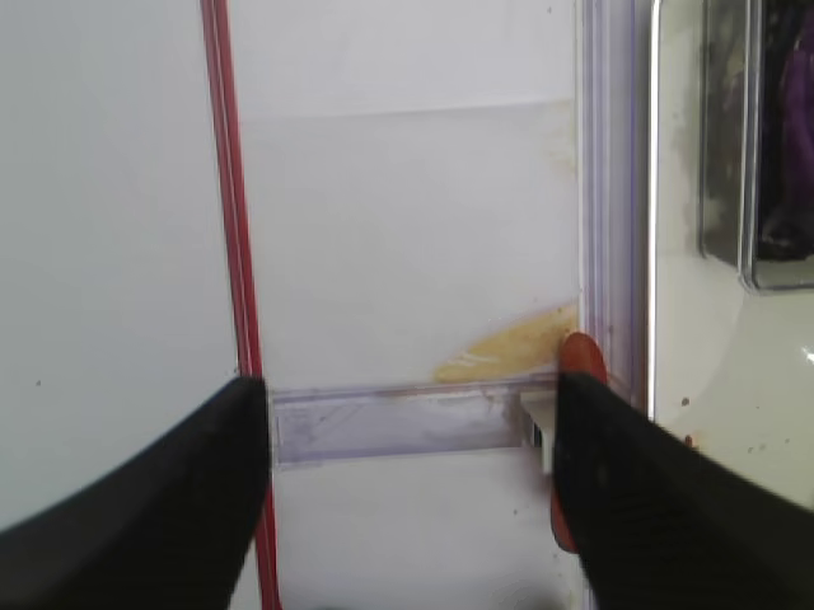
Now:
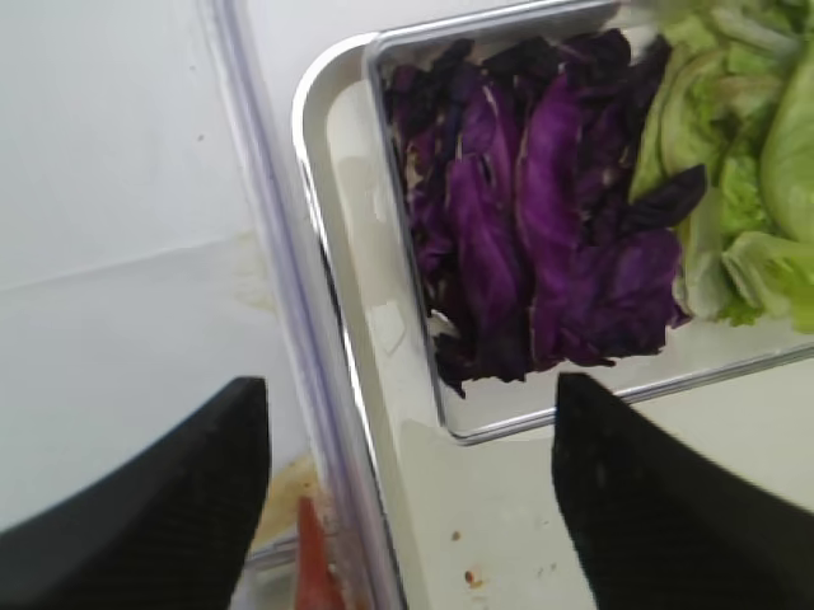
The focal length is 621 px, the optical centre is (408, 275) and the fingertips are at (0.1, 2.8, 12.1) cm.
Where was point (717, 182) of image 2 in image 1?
out of view
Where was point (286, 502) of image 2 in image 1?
[548, 342]
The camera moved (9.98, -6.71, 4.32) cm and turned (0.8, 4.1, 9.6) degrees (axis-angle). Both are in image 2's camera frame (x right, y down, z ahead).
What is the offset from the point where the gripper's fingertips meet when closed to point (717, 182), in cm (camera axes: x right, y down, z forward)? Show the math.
Match in image 1: out of view, so can't triangulate
Depth: about 23.7 cm
Right of the camera = (x - centre x) * depth / focal length = (717 - 408) * 23.7 / 621 = 11.8 cm
Down from the camera = (y - centre y) * depth / focal length = (182 - 275) * 23.7 / 621 = -3.5 cm
Offset = (right, down, depth) - fingertips = (11.8, -3.5, 23.7) - (0.1, 2.8, 12.1) = (11.7, -6.3, 11.6) cm
Would the fingertips close on that exact spot? no
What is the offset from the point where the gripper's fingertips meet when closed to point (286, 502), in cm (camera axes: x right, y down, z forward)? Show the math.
Match in image 1: (548, 342)
Lens distortion: small
Without the rotation = (548, 342) rotated by (-0.8, -4.1, -9.6) degrees = (512, 329)
Parallax in x = 512 - 286 = 226 px
Pixels from centre = 512 - 408 = 104 px
Depth = (focal length * move right - pixels from centre * move ahead) / parallax = (621 * 9.98 - 104 * 4.32) / 226 = (6197.58 - 449.28) / 226 = 5748.3 / 226 = 25.4 cm
Right of the camera = (x - centre x) * depth / focal length = (286 - 408) * 25.4 / 621 = -5.0 cm
Down from the camera = (y - centre y) * depth / focal length = (502 - 275) * 25.4 / 621 = 9.3 cm
Offset = (right, down, depth) - fingertips = (-5.0, 9.3, 25.4) - (0.1, 2.8, 12.1) = (-5.1, 6.5, 13.3) cm
Would the fingertips close on that exact spot? no
